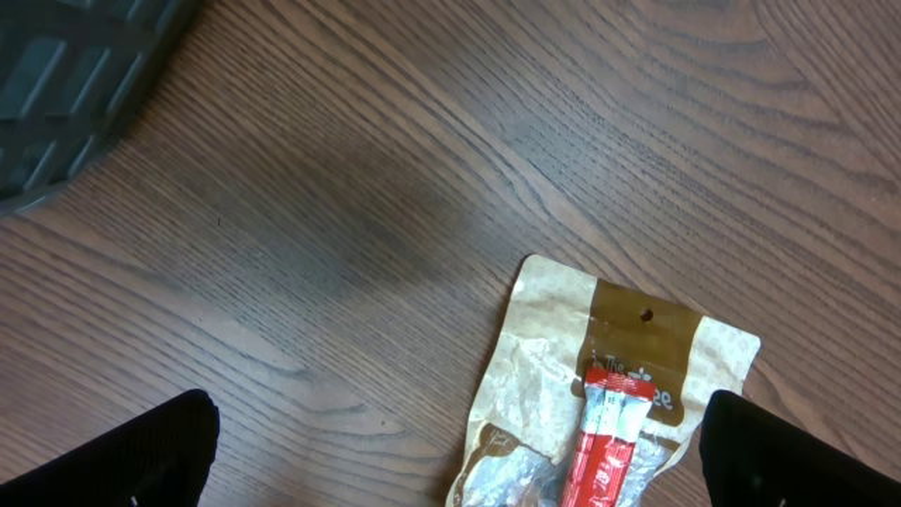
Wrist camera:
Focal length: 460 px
How far in the gripper's pointing direction does the brown pouch lie beyond the fingertips (metres)? Number only.
Answer: 0.137
The brown pouch is on the left or the right of the end effector?
Answer: right
